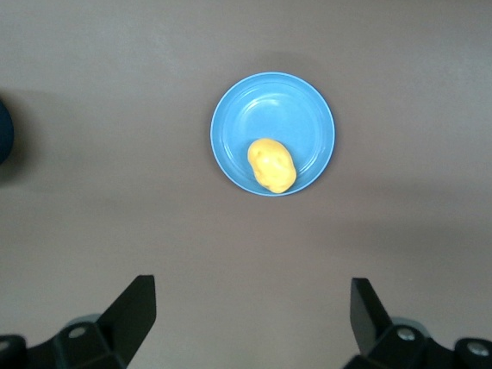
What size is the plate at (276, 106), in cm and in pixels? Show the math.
Real span: about 20.2 cm
Edge pixels: (210, 134), (335, 134)
Apparent span = 335 - 210 = 125 px
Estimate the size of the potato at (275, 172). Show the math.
Real span: about 9.1 cm
Edge pixels: (261, 139), (283, 191)
Apparent span = sqrt((283 - 261)^2 + (191 - 139)^2) = 56 px
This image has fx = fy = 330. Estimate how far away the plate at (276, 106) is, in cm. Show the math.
Distance from the camera = focal length * real span / apparent span = 330 * 20.2 / 125 = 53.3 cm
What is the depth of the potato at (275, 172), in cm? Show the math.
Distance from the camera = focal length * real span / apparent span = 330 * 9.1 / 56 = 53.6 cm
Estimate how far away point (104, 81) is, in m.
0.552
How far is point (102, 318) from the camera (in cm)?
11.4
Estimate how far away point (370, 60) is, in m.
0.534
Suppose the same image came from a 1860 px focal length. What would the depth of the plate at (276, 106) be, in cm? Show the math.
Distance from the camera = focal length * real span / apparent span = 1860 * 20.2 / 125 = 300.6 cm
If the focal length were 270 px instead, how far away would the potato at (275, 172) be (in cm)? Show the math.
Distance from the camera = focal length * real span / apparent span = 270 * 9.1 / 56 = 43.9 cm
